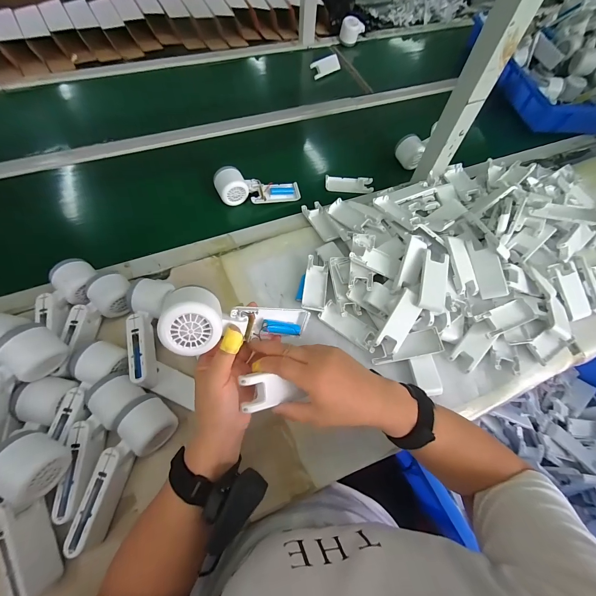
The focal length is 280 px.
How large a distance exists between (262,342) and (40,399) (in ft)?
0.959

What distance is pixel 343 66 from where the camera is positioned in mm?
815

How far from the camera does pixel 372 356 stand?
17.48 inches

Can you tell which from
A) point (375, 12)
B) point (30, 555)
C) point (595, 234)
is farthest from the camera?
point (375, 12)

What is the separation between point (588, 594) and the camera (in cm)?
19.2

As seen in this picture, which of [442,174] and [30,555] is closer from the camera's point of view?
[30,555]

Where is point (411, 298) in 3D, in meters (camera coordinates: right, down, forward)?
(0.174, 0.000, 0.436)

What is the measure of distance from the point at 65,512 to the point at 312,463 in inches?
11.31

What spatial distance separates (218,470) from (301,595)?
121mm

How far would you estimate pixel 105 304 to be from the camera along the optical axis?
1.426 ft

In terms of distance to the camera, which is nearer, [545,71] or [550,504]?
[550,504]

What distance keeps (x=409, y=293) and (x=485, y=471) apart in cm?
23.5

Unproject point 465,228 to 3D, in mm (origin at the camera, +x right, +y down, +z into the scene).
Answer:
(296, -123, 504)

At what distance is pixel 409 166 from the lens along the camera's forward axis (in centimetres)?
62.8

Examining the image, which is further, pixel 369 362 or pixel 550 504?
pixel 369 362

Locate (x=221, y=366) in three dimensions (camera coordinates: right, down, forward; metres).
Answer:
(-0.077, 0.069, 0.286)

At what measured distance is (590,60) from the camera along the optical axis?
689mm

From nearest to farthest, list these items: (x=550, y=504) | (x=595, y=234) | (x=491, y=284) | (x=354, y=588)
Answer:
(x=354, y=588), (x=550, y=504), (x=491, y=284), (x=595, y=234)

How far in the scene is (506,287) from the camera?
45.2cm

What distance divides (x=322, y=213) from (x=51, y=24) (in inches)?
33.85

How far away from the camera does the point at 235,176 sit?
557 mm

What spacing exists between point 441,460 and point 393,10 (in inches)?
50.45

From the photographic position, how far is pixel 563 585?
0.650 feet
